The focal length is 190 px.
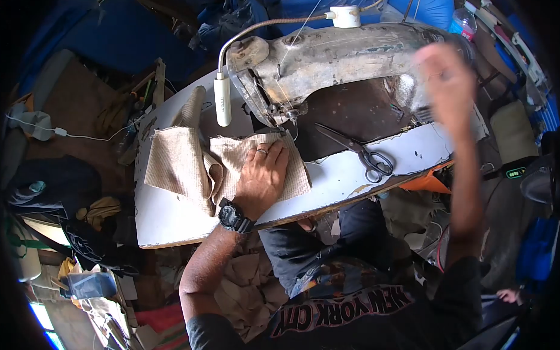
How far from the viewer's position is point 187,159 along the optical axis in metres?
0.37

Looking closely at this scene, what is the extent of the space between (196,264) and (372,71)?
45.2cm

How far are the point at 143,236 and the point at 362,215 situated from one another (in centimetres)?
70.7

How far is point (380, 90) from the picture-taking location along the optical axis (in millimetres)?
382

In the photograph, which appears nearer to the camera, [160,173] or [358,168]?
[358,168]

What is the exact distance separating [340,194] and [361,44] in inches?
10.68

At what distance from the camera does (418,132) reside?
0.33 metres

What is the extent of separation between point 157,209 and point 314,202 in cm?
46.6

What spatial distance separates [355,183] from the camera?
34.9cm

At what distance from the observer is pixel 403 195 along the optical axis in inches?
35.04

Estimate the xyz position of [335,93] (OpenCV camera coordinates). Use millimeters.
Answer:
(135, -200, 405)

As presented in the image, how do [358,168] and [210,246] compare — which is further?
[358,168]

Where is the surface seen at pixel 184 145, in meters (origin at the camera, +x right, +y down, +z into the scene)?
(-0.213, -0.066, 0.372)

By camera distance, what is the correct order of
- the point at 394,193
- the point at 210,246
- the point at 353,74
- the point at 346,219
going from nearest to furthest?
the point at 353,74
the point at 210,246
the point at 346,219
the point at 394,193

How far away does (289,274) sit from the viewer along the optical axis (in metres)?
0.54

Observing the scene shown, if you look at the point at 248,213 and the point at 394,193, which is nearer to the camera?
the point at 248,213

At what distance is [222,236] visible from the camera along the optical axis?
1.041ft

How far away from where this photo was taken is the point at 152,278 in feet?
3.87

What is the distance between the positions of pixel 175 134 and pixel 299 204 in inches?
13.19

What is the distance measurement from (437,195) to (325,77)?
1.20 metres

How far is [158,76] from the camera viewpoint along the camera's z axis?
78.7 centimetres

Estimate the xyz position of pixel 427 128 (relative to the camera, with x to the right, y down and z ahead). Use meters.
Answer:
(0.347, -0.109, 0.322)

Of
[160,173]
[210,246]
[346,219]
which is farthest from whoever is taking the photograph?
[346,219]
